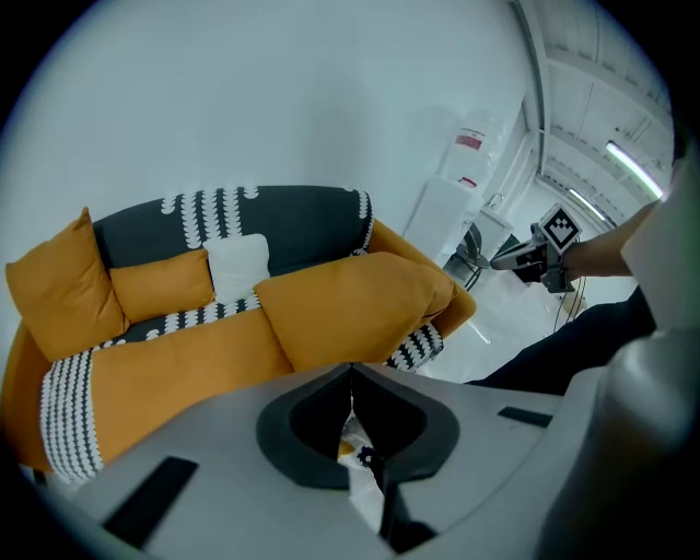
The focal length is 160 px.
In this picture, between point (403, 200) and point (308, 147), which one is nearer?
point (308, 147)

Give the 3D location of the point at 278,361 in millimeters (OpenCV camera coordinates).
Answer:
(-129, 149, 270)

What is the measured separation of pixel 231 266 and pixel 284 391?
1.670 feet

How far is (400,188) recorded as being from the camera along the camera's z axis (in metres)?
0.84

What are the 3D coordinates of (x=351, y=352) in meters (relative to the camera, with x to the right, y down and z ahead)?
(0.004, 0.125, 0.270)

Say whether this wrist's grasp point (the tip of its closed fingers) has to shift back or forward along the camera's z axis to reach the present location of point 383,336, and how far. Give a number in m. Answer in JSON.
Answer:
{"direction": "forward", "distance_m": 0.192}

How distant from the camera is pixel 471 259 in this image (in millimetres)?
1140

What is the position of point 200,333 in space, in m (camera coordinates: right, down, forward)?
(-0.311, 0.111, 0.268)

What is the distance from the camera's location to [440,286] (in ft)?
1.35

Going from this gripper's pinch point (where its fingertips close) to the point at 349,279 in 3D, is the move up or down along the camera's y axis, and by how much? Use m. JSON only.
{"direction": "up", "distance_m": 0.055}

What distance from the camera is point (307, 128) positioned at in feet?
1.42

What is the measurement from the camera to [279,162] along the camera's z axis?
47.2 cm

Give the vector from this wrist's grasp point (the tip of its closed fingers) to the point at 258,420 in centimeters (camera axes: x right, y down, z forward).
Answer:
(-4.0, -0.4, -6.7)

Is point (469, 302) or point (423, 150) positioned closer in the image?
point (469, 302)

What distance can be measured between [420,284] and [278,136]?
630mm

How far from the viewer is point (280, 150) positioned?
0.45 m

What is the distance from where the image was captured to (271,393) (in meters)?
0.06

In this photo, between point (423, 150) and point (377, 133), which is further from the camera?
point (423, 150)

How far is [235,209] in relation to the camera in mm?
435

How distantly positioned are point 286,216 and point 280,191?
87mm

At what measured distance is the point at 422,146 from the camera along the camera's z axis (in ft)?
2.27

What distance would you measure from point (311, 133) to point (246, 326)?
24.69 inches

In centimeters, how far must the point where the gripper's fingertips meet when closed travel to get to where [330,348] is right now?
17.2

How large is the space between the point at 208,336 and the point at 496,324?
83.37 inches

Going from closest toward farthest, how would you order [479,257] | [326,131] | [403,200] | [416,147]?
[326,131], [416,147], [403,200], [479,257]

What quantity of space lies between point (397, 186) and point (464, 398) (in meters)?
0.98

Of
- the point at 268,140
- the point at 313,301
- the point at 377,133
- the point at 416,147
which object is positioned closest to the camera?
the point at 313,301
